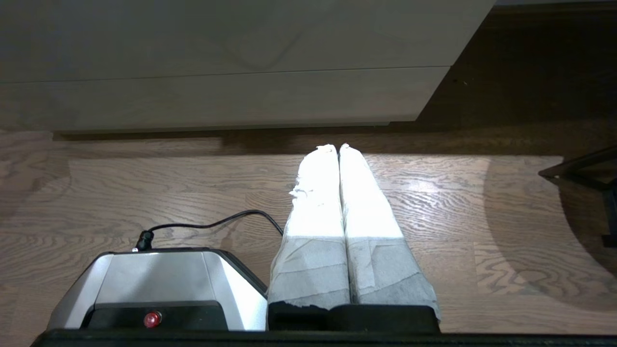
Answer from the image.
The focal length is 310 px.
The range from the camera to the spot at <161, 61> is 0.536 m.
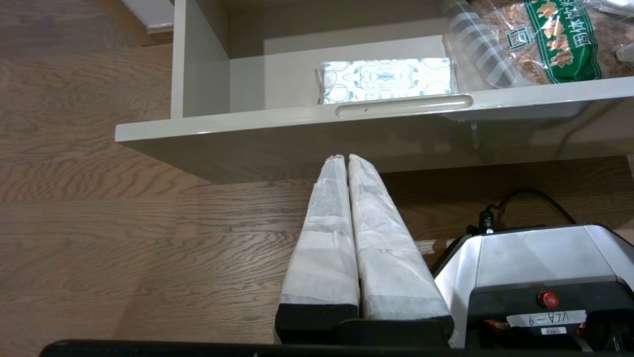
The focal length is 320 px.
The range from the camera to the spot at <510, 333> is 0.583 m.
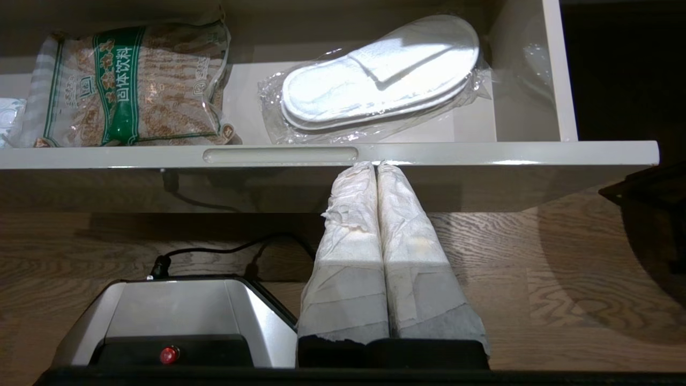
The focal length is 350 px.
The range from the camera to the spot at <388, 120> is 0.472 m.
